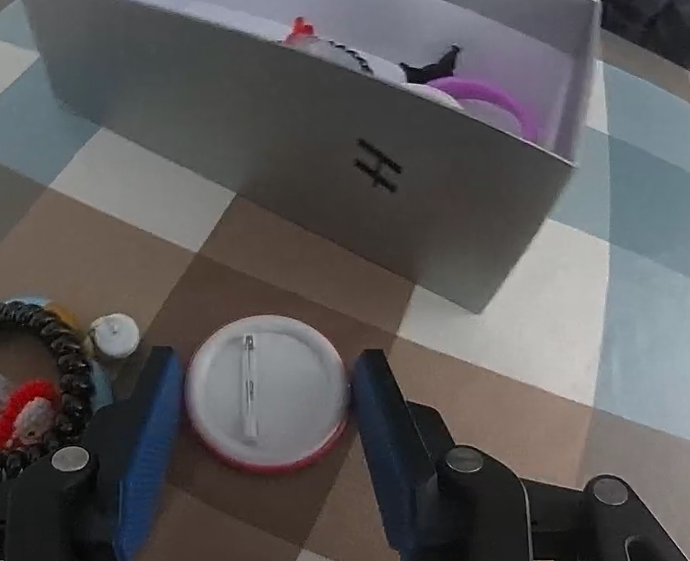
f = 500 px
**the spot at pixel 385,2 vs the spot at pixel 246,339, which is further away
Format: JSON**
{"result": "spot at pixel 385,2"}

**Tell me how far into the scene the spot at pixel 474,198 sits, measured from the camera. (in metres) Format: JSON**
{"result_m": 0.113}

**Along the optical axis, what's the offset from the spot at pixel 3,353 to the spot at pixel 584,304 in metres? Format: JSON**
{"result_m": 0.037}

